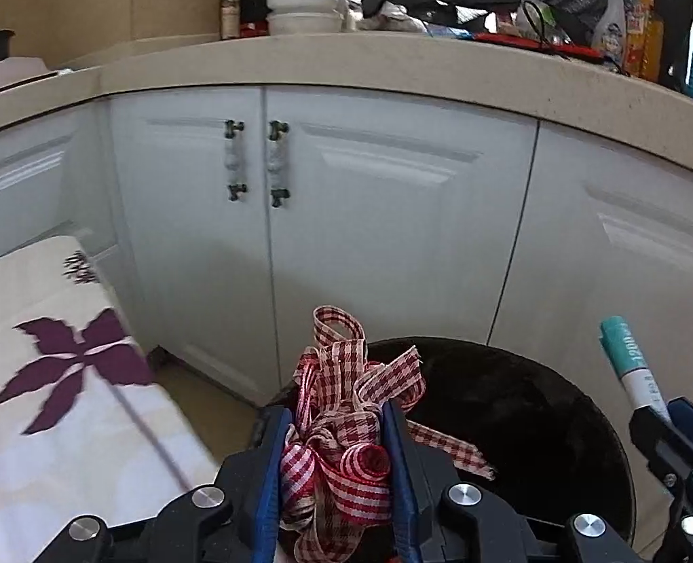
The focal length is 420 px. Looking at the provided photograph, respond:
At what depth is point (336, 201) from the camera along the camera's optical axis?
0.528 meters

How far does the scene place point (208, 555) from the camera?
2.34 inches

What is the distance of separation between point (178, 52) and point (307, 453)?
1.994ft

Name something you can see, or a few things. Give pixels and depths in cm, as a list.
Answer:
- cream floral cloth (13,375): 19.3 cm

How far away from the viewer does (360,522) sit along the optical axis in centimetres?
9.1

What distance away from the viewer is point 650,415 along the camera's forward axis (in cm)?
12.7

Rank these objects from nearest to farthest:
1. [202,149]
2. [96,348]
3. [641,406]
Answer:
1. [641,406]
2. [96,348]
3. [202,149]

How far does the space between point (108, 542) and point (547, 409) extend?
336 millimetres

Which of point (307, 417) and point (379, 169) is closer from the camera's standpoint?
point (307, 417)

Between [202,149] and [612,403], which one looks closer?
[612,403]

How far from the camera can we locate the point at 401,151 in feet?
1.490

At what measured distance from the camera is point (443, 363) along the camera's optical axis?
35.6cm

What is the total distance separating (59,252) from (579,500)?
0.509m

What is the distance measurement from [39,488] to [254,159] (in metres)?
0.498

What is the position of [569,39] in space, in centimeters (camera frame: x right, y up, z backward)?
(47.9, 53.3, -69.7)

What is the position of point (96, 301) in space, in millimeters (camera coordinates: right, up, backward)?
(-183, -12, -265)

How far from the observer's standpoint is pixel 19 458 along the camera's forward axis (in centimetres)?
14.6

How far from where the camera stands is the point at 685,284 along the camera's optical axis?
33.7cm
